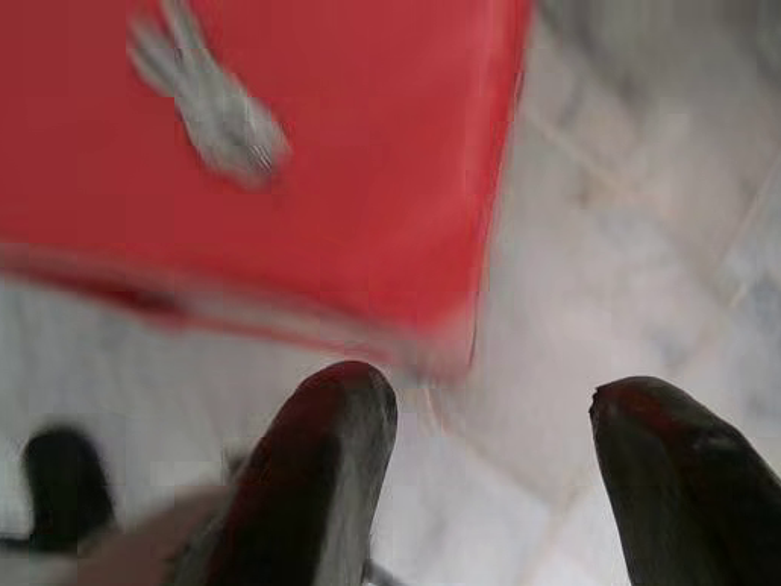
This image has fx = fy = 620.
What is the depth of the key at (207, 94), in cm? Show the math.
Real size: about 1.8 cm
Edge pixels: (180, 116), (234, 75)
Apparent size = sqrt((234 - 180)^2 + (116 - 75)^2) = 68 px
Distance from the camera = focal length * real size / apparent size = 620 * 1.8 / 68 = 16.4 cm
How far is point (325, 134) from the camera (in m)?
0.166
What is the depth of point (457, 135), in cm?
16.8
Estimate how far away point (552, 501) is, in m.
0.630
